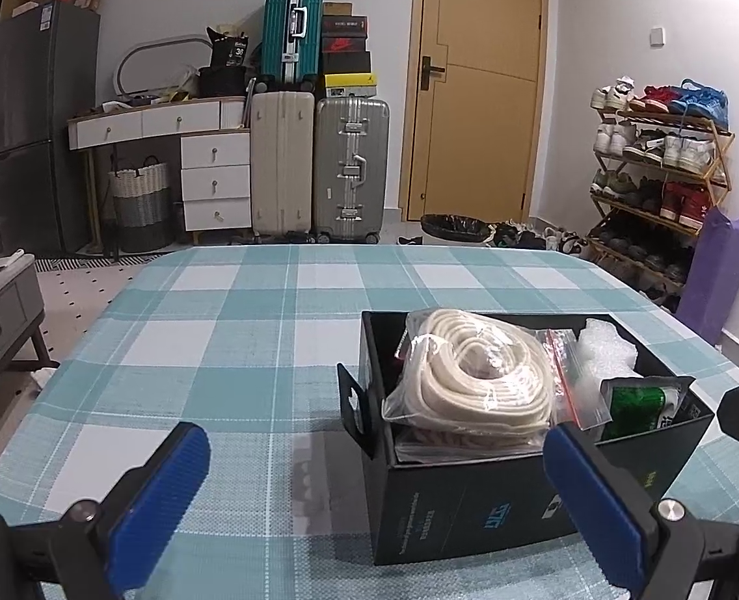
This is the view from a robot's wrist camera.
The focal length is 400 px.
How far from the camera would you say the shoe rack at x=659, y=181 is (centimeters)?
131 centimeters

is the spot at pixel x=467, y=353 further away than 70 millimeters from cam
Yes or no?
yes

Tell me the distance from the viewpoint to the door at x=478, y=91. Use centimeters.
218 centimeters

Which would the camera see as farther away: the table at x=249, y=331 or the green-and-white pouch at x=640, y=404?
the table

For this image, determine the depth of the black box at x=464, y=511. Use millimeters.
138 millimeters

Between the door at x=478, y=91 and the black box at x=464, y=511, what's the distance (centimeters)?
254 centimeters

